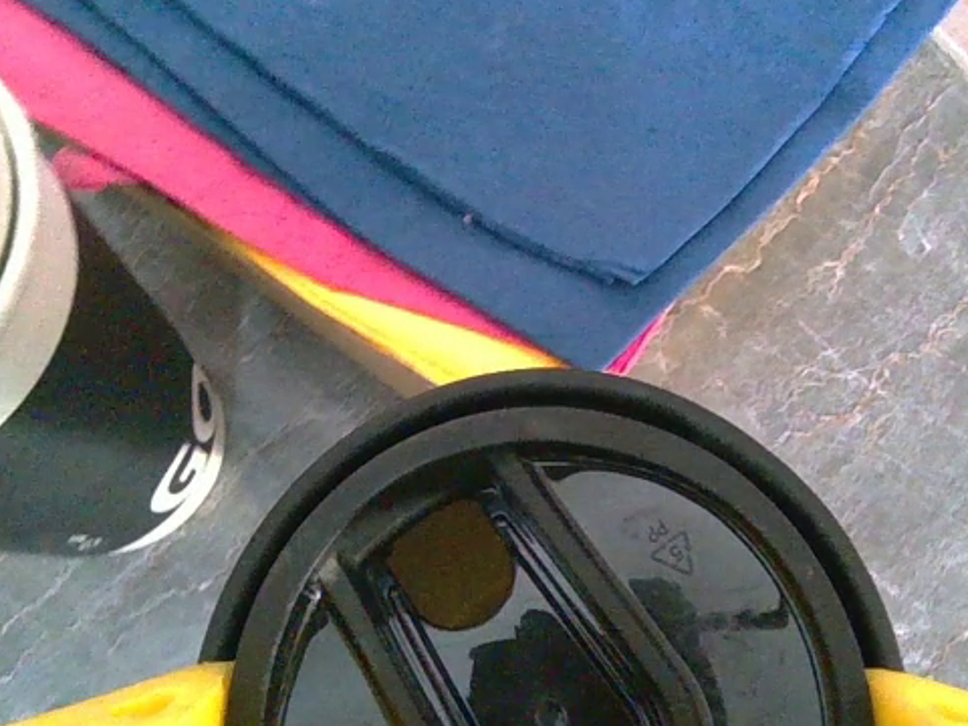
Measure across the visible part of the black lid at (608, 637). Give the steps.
True span: about 7.8 cm
Edge pixels: (210, 637), (888, 637)
Apparent span = 888 - 210 = 678 px
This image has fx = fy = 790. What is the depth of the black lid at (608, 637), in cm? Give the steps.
Depth = focal length * true span / apparent span = 790 * 7.8 / 678 = 9.1 cm
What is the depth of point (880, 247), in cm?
24.2
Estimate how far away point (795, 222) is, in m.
0.245
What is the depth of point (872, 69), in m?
0.186
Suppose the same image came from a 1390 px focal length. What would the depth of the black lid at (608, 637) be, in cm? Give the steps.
Depth = focal length * true span / apparent span = 1390 * 7.8 / 678 = 16.0 cm
